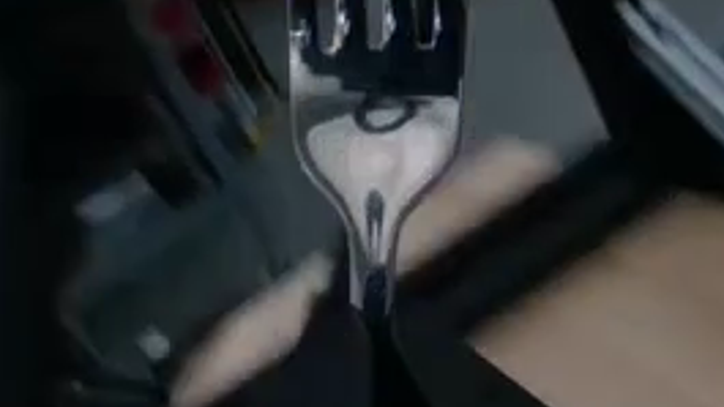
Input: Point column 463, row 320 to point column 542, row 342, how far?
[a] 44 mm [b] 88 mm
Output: a
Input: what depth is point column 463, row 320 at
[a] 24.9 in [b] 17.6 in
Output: b
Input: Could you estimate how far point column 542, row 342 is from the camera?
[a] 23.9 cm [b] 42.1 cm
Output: b
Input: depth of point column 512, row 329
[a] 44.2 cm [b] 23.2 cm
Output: a
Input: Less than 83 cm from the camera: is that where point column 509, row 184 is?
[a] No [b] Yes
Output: b
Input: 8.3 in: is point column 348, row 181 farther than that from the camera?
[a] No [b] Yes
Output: a
